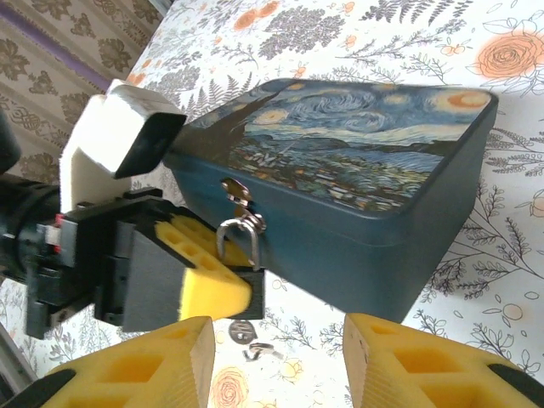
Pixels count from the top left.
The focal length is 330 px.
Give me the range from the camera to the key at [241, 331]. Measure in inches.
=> 10.8 in
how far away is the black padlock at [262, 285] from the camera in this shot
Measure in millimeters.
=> 183 mm
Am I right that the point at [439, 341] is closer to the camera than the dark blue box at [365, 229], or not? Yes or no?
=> yes
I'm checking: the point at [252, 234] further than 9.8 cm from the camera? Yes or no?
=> yes
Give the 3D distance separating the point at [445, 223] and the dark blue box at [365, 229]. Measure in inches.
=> 2.9 in
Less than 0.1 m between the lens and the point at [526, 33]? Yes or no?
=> no
